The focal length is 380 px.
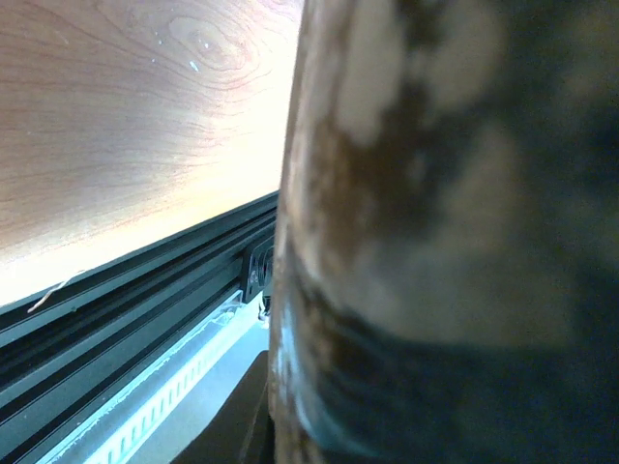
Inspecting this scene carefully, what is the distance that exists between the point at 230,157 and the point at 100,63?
155 mm

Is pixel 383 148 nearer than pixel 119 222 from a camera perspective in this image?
Yes

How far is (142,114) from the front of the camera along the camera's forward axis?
0.216 m

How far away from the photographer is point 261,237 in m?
0.439

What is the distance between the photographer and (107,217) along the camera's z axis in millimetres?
211

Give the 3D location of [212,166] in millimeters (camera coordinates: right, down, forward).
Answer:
(-76, -54, 306)

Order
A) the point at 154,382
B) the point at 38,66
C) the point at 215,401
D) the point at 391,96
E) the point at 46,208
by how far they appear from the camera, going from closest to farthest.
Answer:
the point at 391,96 → the point at 38,66 → the point at 46,208 → the point at 154,382 → the point at 215,401

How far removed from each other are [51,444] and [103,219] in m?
0.130

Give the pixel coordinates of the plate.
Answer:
(435, 243)

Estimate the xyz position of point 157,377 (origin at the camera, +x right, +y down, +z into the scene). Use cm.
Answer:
(-11.9, 11.5, 30.0)

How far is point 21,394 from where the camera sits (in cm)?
18.5

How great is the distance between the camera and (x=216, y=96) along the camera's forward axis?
284mm

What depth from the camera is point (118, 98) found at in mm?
196

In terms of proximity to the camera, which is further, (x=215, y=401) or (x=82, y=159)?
(x=215, y=401)

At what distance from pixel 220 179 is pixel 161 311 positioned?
4.65 inches

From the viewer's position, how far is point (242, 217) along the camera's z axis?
1.280ft

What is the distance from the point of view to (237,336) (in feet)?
1.480

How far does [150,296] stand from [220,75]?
17.0cm
